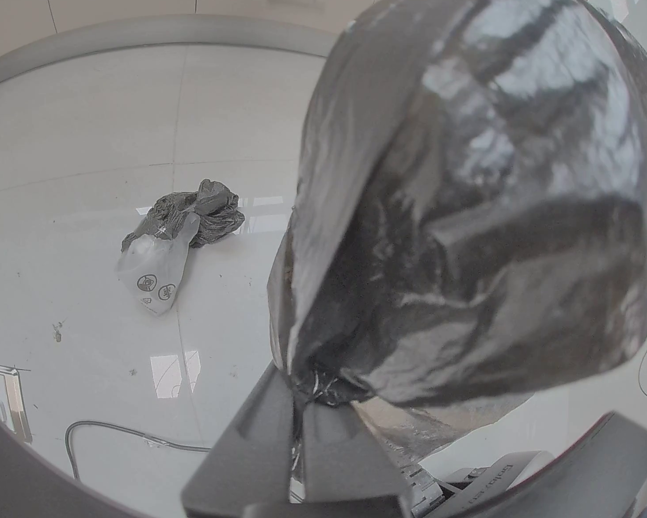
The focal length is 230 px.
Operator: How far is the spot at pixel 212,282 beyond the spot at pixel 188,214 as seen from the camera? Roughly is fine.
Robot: About 6 centimeters
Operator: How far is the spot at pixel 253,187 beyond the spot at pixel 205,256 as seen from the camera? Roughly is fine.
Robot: About 6 centimeters
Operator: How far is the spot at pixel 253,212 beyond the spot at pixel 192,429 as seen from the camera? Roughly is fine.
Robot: About 12 centimeters
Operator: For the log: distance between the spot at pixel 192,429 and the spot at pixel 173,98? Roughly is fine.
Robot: About 59 centimeters
